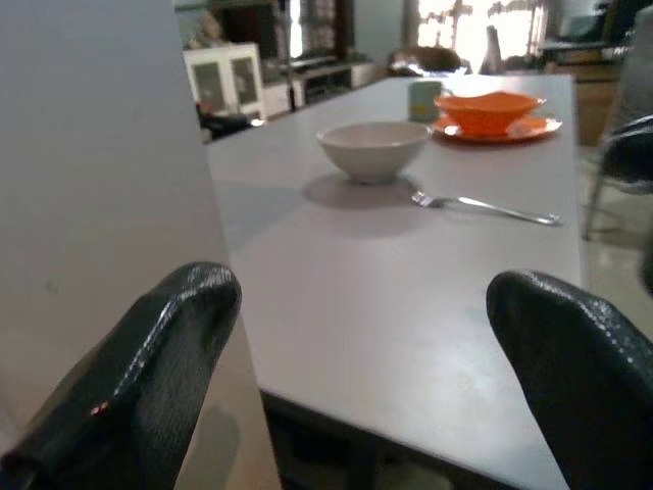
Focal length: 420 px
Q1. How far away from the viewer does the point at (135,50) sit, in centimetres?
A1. 12.9 centimetres.

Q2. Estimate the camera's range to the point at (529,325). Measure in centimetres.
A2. 8.6 centimetres.

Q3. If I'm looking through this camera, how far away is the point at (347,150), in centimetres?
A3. 51.5 centimetres.

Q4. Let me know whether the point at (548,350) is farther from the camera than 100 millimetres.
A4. Nope.

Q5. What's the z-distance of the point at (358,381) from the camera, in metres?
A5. 0.248 metres.

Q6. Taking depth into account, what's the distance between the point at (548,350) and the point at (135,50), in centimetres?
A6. 14.1 centimetres.

